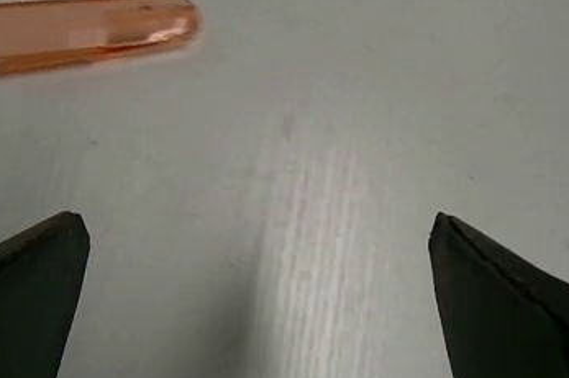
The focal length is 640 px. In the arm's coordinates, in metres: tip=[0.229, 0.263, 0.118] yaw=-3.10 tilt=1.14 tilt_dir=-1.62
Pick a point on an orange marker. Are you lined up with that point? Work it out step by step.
Orange marker: at (23, 36)
Where the gripper would land if lowered vertically: (212, 265)
Gap right in the picture: about -0.076 m
Gap up in the picture: about 0.083 m
Picture right, in the arm's axes = (cos(yaw), sin(yaw)) = (cos(-3.10), sin(-3.10)) = (-0.999, -0.042)
Picture up, in the arm's axes = (-sin(yaw), cos(yaw)) = (0.042, -0.999)
Move = gap right * picture right + gap up * picture up = -0.076 * (-0.999, -0.042) + 0.083 * (0.042, -0.999) = (0.079, -0.080) m
Target = tip + move = (0.229, 0.263) + (0.079, -0.080) = (0.308, 0.183) m
Length of the move = sqrt(0.079^2 + (-0.080)^2) = 0.112 m
Lined up (within 0.02 m)? 0.112 >= 0.02, so no
